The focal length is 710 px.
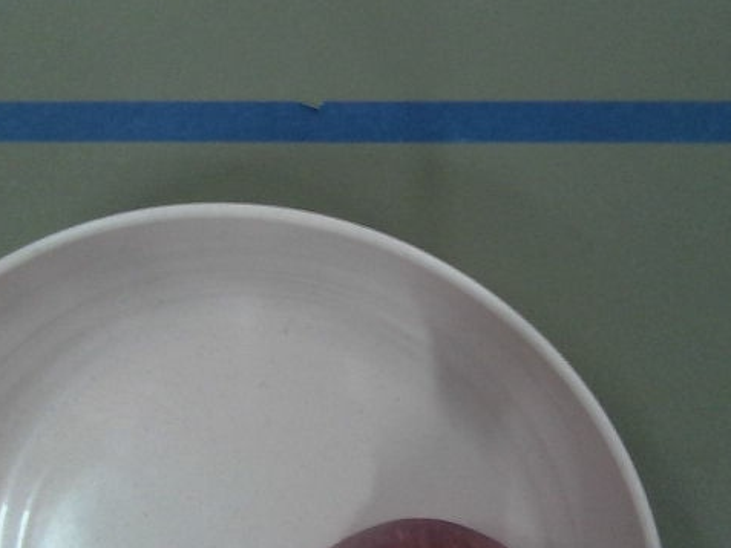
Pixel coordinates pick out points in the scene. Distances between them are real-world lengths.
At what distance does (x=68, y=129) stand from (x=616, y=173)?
0.445ft

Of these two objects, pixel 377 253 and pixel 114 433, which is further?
pixel 114 433

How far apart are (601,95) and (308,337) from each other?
9.2cm

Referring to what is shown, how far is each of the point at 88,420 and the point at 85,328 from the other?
24 millimetres

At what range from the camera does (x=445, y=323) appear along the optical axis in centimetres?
16.3

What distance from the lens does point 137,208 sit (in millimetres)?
180

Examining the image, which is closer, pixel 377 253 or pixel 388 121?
pixel 377 253

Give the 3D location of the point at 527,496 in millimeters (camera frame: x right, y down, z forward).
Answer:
(40, 55, 172)

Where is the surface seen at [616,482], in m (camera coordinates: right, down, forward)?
(0.055, 0.046, 0.155)

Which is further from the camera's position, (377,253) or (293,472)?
(293,472)

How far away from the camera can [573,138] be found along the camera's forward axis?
173mm

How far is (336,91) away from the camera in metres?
0.17

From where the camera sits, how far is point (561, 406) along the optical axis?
15.7 centimetres

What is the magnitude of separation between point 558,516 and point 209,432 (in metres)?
0.09

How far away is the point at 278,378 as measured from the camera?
176 mm

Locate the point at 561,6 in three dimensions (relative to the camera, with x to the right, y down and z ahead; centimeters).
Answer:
(4.7, -6.4, 17.1)

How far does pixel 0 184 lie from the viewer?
0.593ft

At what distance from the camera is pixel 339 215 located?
0.582 ft

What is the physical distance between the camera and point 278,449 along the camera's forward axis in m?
0.18

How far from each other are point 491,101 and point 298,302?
0.221ft

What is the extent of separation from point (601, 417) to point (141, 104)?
131 mm
